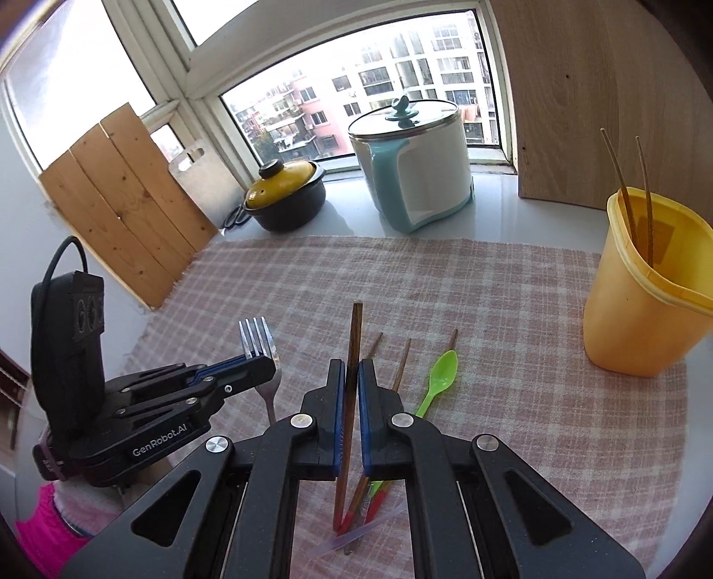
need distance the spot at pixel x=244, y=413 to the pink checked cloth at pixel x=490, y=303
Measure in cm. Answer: Around 31.2 cm, point to point.
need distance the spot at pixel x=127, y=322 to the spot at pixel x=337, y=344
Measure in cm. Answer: Around 51.7 cm, point to point.
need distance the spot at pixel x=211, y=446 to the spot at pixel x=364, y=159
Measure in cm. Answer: Around 37.1 cm, point to point.
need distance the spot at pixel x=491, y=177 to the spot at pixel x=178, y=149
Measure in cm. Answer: Around 74.8 cm, point to point.
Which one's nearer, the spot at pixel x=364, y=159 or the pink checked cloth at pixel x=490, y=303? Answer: The pink checked cloth at pixel x=490, y=303, it seems.
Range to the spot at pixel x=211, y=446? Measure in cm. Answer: The depth is 6.4 cm.
